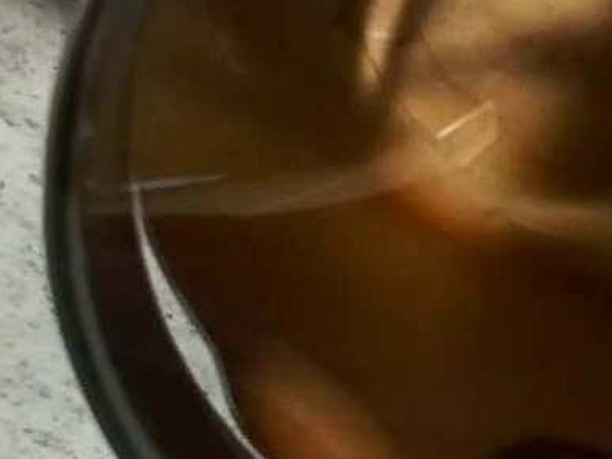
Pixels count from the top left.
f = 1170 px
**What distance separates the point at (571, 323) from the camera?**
The depth is 23.2 cm.

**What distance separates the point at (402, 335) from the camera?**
The depth is 23.3 cm.

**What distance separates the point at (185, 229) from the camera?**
The depth is 21.8 cm.

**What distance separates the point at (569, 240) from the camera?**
The depth is 23.6 cm.

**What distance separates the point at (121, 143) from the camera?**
The depth is 20.2 cm.

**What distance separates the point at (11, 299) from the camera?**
The depth is 48.7 cm.

